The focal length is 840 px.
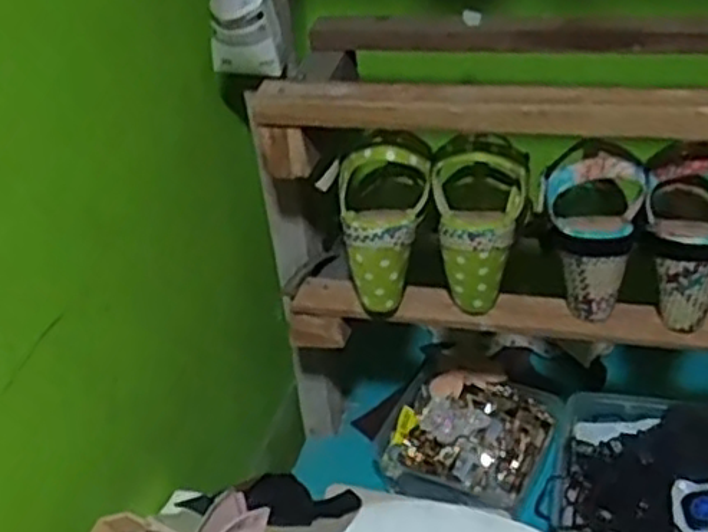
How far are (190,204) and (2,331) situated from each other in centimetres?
27.7

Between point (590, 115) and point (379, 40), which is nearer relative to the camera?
point (590, 115)

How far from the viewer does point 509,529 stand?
53.7 centimetres

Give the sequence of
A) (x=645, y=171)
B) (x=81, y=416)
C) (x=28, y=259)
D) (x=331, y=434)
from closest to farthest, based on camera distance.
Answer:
(x=28, y=259) < (x=81, y=416) < (x=645, y=171) < (x=331, y=434)

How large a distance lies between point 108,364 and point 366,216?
0.240 metres

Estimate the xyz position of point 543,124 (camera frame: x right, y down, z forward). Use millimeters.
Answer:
(141, -105, 625)

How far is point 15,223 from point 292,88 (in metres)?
0.263

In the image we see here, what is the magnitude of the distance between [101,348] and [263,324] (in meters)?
0.303

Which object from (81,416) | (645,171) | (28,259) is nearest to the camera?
(28,259)

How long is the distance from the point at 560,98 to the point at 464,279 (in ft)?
0.558

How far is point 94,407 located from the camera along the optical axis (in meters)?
0.620

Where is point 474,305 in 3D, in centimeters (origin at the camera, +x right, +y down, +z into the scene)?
(10.4, 3.4, 72.4)

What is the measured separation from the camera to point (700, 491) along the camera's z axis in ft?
2.533

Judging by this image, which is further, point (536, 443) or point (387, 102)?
point (536, 443)

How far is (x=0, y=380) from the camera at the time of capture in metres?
0.514

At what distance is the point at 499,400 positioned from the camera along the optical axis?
3.001 feet

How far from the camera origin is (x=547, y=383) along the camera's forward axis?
1061 mm

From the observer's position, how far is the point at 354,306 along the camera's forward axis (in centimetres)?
76.6

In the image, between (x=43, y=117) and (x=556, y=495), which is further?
(x=556, y=495)

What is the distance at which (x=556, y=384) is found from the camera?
3.484 feet

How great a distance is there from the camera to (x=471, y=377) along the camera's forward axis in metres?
0.927

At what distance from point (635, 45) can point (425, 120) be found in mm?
221

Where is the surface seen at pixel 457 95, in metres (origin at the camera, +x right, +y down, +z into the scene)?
(0.079, -0.130, 0.641)
